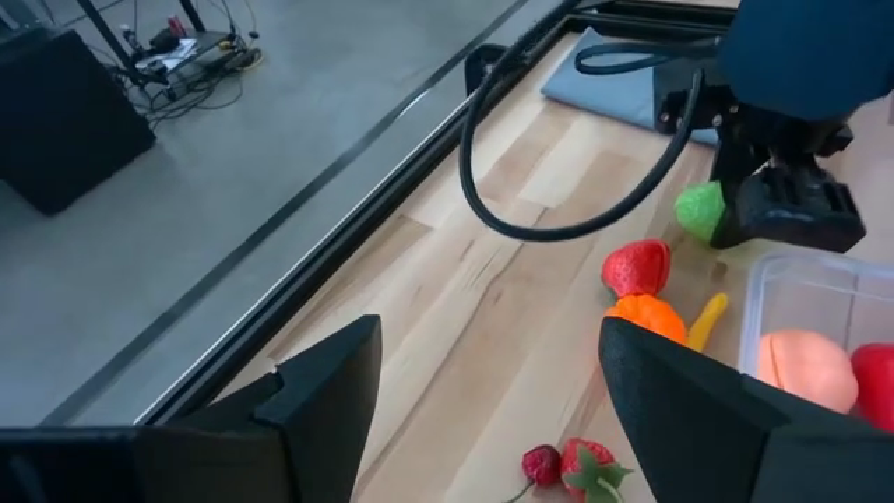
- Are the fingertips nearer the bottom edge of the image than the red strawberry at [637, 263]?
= yes
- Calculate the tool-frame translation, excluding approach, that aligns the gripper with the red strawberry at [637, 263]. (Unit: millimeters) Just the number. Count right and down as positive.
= [118, 56]
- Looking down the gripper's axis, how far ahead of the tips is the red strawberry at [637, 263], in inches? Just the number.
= 7.7
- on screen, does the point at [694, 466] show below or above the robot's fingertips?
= below
